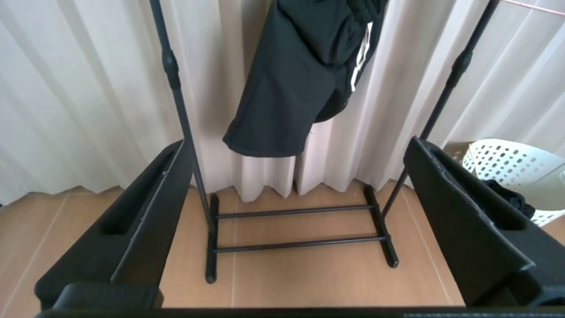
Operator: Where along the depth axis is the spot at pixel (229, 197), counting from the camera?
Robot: 139.8 centimetres
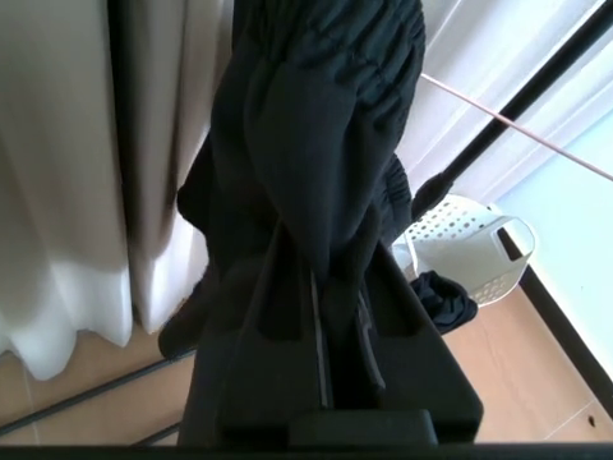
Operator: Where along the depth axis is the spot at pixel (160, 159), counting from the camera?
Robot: 54.4 centimetres
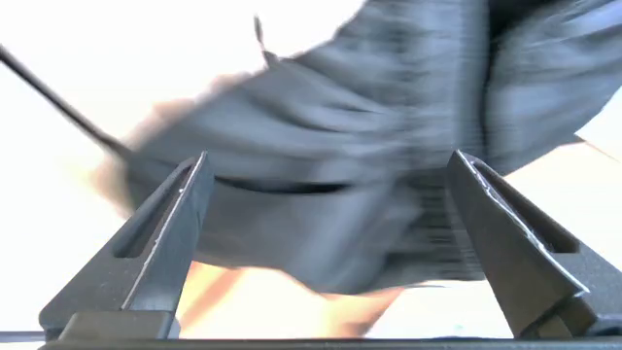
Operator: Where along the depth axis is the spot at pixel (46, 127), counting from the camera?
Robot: 60.1 centimetres
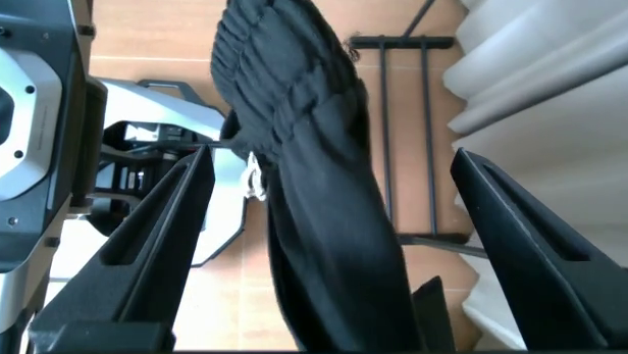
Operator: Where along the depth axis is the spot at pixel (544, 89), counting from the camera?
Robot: 76.3 centimetres
